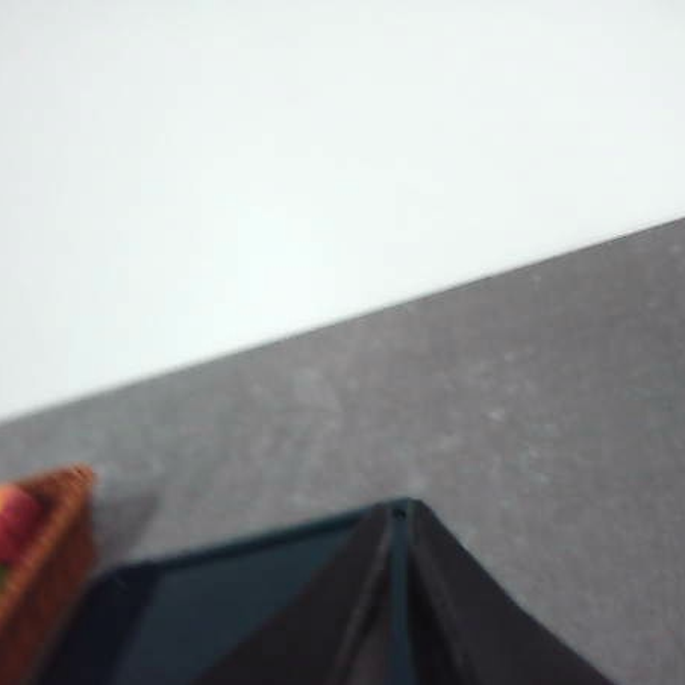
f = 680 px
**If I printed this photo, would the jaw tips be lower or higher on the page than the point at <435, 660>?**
higher

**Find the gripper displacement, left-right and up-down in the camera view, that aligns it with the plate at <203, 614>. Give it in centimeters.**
12.4cm left, 24.0cm down

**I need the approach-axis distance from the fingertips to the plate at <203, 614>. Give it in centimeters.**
~25.0cm

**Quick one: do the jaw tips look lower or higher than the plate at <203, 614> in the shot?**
higher

